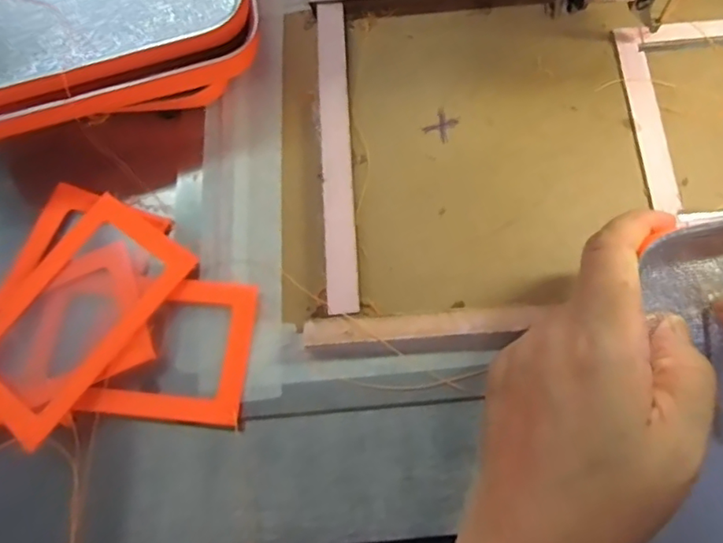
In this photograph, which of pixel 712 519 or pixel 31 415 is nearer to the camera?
pixel 31 415

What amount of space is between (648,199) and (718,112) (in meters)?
0.066

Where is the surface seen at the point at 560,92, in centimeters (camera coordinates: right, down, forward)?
(10.9, -9.8, 28.3)

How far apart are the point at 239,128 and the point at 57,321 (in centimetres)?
12.7

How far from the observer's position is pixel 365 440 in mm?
262

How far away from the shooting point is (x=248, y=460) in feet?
0.869

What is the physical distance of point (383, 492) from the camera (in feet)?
0.847

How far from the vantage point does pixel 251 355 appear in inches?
10.77

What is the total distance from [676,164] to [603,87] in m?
0.056

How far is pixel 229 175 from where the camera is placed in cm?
29.3

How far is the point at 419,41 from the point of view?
11.72 inches

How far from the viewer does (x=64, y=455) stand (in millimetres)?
273

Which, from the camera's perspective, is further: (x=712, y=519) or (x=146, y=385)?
(x=712, y=519)

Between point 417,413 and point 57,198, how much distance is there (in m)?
0.212

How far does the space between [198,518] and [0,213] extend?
0.669 ft

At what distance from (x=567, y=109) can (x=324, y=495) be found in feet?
0.738

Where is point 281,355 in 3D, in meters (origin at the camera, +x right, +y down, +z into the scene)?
(-0.036, 0.037, 0.272)

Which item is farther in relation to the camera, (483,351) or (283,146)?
(283,146)

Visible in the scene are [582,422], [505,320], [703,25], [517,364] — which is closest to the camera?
[582,422]

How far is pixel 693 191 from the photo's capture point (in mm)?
264

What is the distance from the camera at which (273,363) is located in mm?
272

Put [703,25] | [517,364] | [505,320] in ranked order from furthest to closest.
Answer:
1. [703,25]
2. [505,320]
3. [517,364]

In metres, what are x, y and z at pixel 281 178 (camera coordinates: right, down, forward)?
(-0.040, -0.050, 0.291)
